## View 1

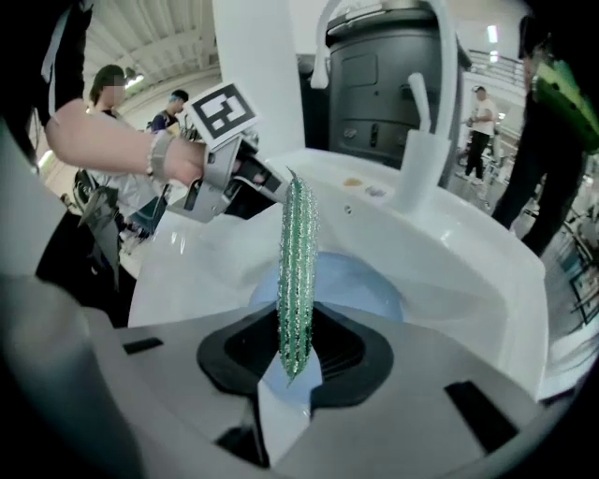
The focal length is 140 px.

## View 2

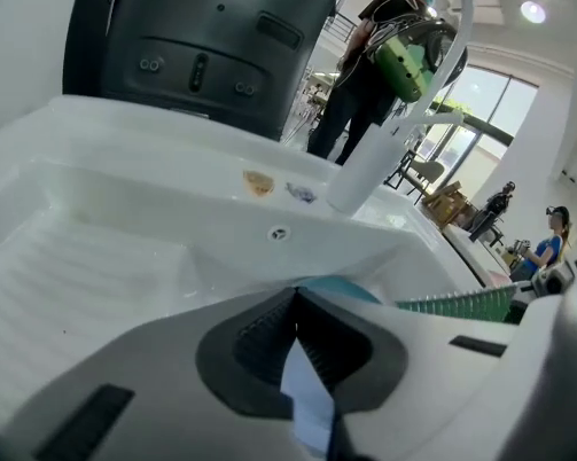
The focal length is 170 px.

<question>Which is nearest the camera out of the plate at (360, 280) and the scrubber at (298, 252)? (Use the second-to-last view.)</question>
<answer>the scrubber</answer>
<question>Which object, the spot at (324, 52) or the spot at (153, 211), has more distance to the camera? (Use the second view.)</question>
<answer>the spot at (324, 52)</answer>
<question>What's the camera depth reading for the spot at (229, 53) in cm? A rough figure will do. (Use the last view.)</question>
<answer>26 centimetres</answer>
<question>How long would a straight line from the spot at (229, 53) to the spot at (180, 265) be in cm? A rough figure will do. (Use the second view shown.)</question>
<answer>45 centimetres</answer>
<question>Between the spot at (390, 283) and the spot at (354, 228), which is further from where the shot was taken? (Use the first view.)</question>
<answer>the spot at (354, 228)</answer>
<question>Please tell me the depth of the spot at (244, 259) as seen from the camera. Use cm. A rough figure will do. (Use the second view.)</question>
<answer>21 centimetres</answer>
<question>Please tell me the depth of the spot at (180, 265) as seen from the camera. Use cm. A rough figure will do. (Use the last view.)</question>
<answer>16 centimetres</answer>
